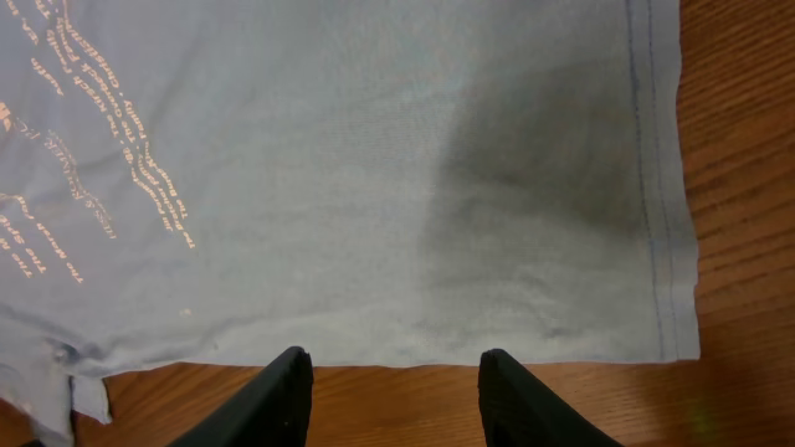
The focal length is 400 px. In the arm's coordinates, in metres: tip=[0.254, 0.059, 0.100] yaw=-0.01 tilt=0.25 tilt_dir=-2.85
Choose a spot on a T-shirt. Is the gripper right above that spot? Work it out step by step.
T-shirt: at (363, 180)
Where the gripper would land: (451, 188)
Gap right in the image ≈ -0.043 m
Gap up in the image ≈ -0.001 m
Image right, in the arm's axes = (cos(yaw), sin(yaw)) = (cos(-0.01), sin(-0.01)) = (1.000, -0.010)
Image up, in the arm's axes = (-sin(yaw), cos(yaw)) = (0.010, 1.000)
Move = gap right × image right + gap up × image up = -0.043 × (1.000, -0.010) + (-0.001) × (0.010, 1.000) = (-0.043, -0.001) m
Goal = tip + move = (0.254, 0.059) + (-0.043, -0.001) = (0.211, 0.058) m
Length of the move = √((-0.043)² + (-0.001)²) = 0.043 m
Lined up (within 0.02 m)? 0.043 ≥ 0.02, so no
